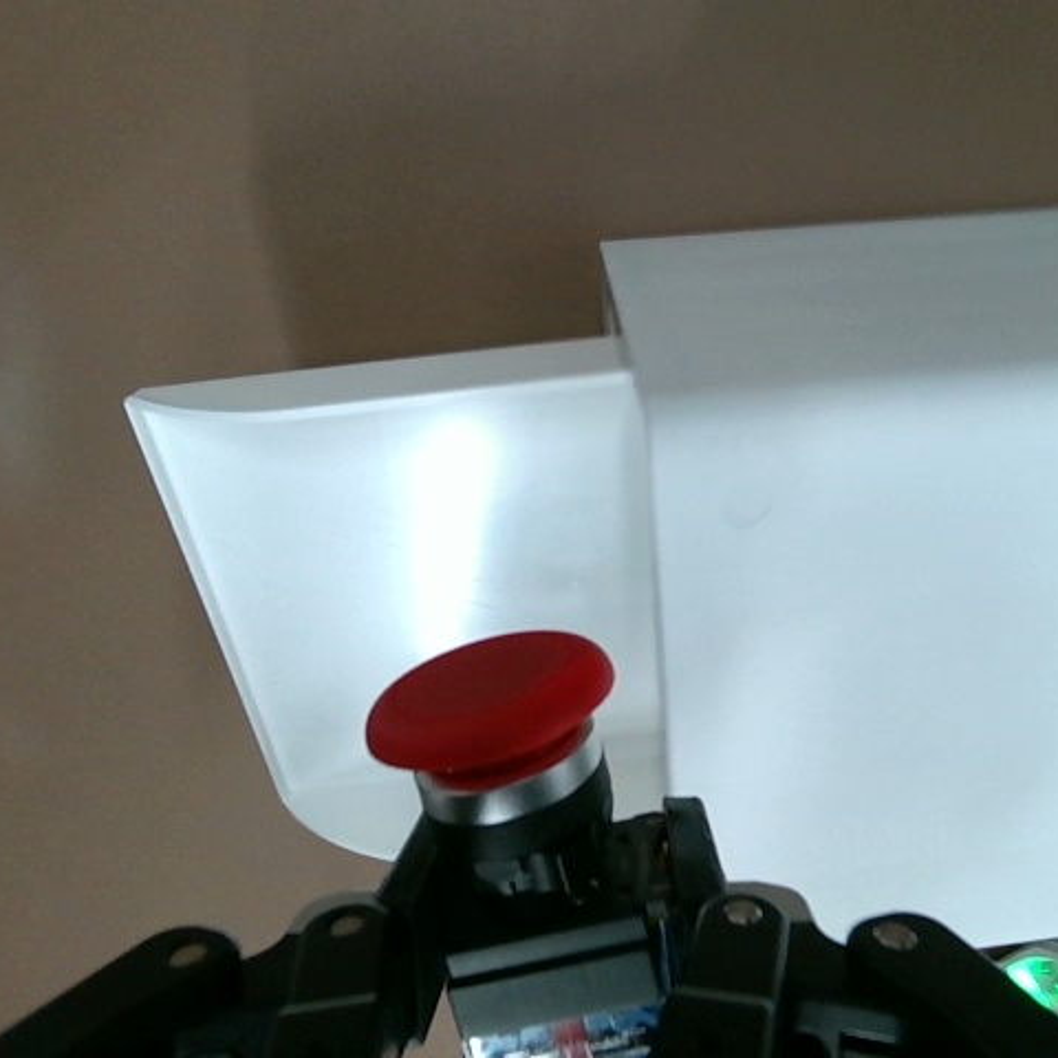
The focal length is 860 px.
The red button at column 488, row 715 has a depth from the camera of 0.12 m.
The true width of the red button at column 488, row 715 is 0.04 m.
